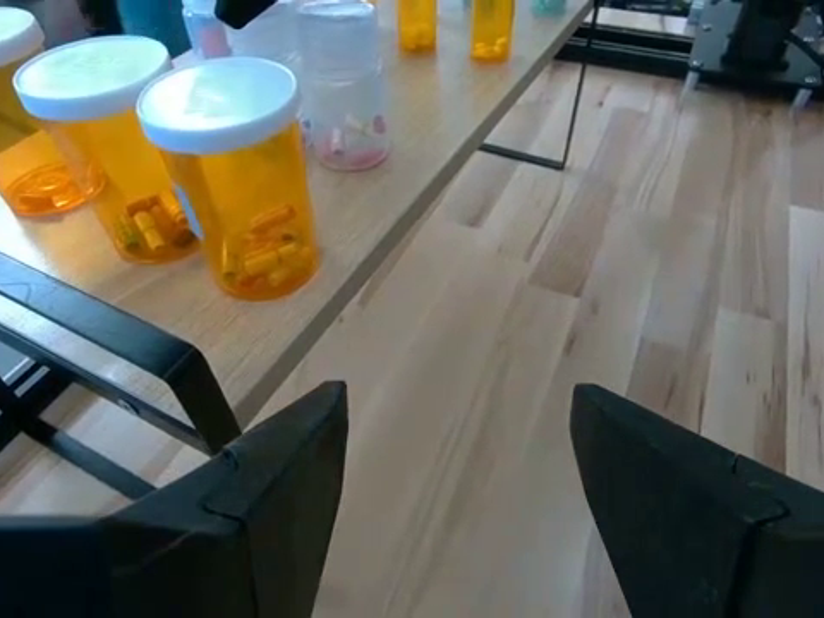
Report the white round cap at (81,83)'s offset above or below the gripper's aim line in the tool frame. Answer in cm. up by 6.4
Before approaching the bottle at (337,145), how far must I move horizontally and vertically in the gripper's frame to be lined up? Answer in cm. left by 4.5 and up by 4.2
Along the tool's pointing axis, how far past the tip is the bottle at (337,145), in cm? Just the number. 14.4
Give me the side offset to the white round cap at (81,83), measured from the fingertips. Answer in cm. left by 10.9
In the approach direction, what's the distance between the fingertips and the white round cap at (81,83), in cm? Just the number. 7.7
